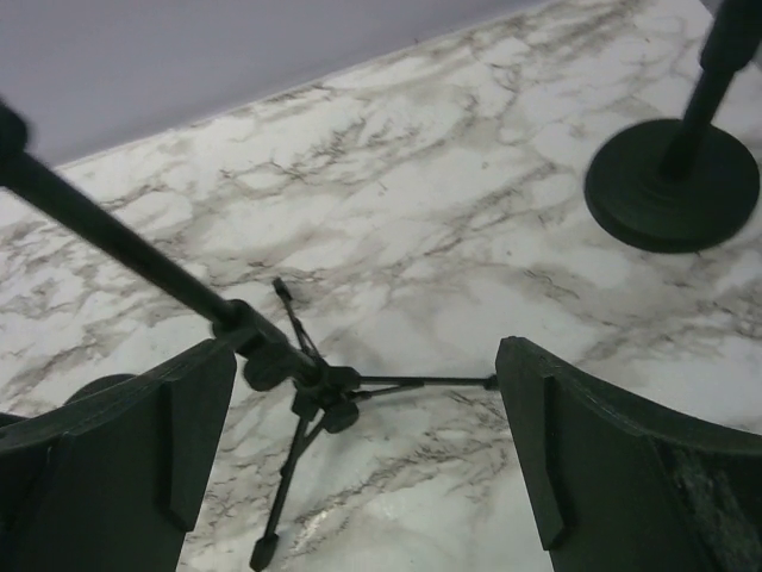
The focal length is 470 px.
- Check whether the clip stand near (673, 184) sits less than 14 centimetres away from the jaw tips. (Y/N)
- N
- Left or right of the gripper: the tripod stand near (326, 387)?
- left
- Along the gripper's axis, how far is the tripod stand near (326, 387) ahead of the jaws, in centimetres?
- approx. 4.5 centimetres
